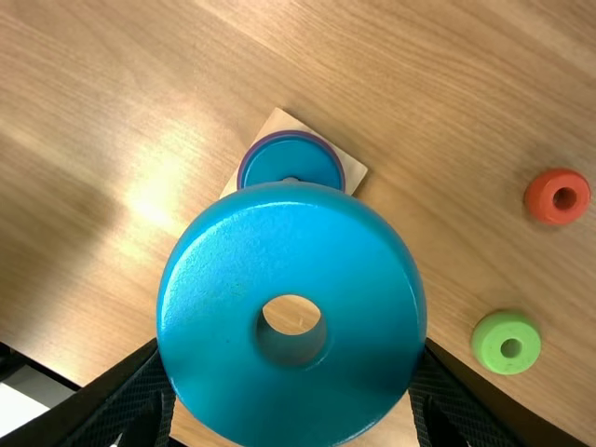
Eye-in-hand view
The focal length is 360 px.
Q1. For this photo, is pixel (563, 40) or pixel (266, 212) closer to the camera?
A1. Pixel (266, 212).

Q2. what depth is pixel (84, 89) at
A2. ~28.4cm.

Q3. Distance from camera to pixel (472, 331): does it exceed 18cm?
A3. Yes.

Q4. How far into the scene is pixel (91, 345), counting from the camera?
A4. ~32.5cm.

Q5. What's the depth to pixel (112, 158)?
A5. ~29.4cm.

